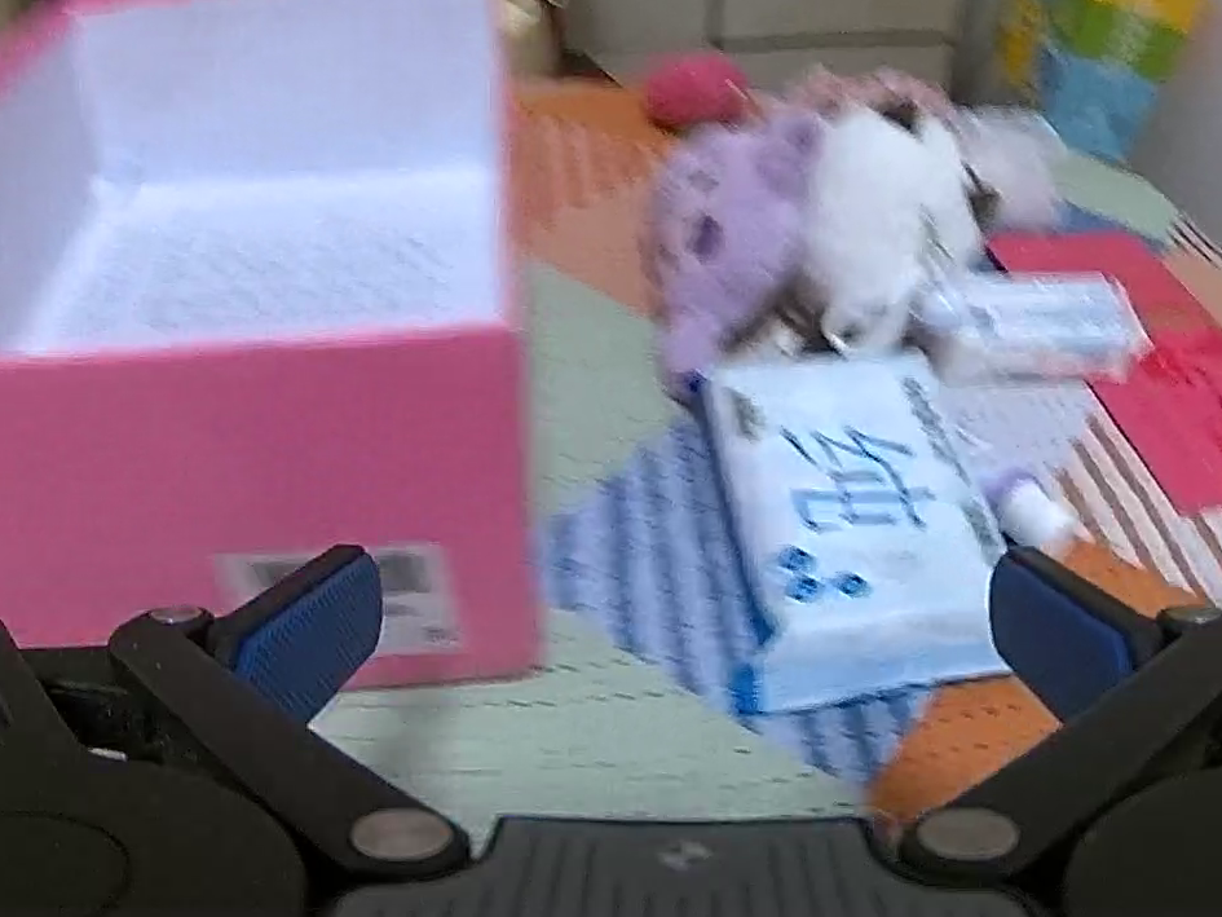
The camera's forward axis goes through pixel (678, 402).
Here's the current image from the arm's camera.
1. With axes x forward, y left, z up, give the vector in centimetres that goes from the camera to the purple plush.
(32.6, -1.8, 4.6)
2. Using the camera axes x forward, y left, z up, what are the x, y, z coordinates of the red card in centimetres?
(33.0, -20.2, -3.3)
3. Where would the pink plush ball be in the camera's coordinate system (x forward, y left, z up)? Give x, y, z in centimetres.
(51.7, -0.9, 13.1)
